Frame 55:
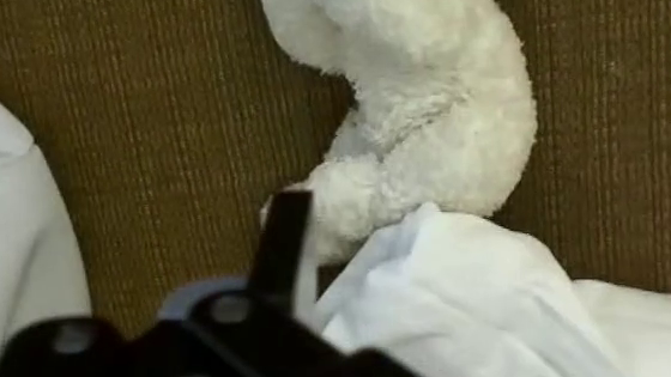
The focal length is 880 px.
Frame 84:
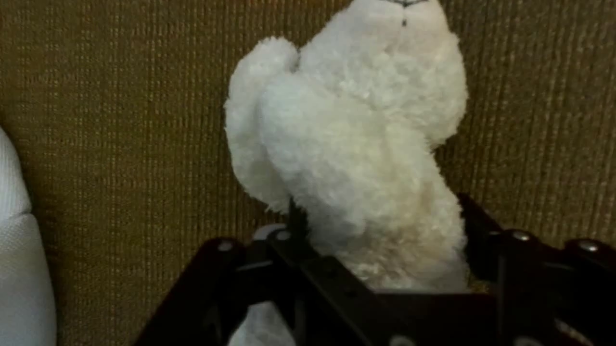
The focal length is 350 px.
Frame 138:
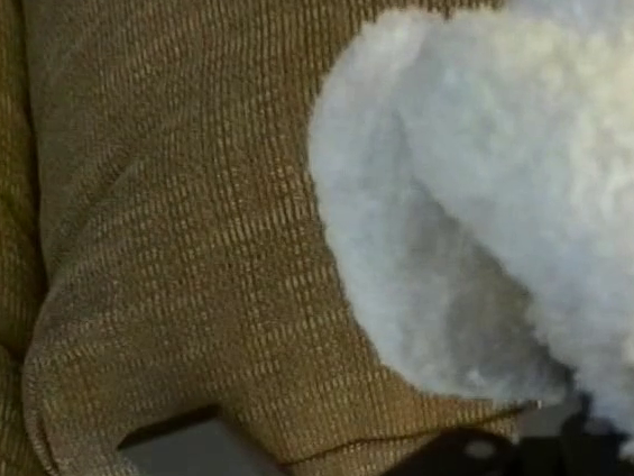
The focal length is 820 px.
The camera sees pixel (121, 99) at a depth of 43.2 centimeters.
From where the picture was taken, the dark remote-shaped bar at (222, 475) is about 38.3 centimeters away.
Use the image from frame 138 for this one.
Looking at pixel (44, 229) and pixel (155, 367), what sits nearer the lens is pixel (155, 367).
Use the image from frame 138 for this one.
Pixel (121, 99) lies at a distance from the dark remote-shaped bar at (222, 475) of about 18.8 centimeters.
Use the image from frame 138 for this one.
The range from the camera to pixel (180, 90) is 41.1 centimeters.
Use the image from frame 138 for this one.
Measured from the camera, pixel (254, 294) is 37.9 centimeters away.
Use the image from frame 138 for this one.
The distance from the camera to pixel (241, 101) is 39.2 centimeters.
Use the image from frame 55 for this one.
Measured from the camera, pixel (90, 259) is 43.4 centimeters away.
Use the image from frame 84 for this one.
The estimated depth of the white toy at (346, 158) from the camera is 11.3 centimeters.
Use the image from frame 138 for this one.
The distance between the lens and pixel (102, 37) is 45.0 centimeters.
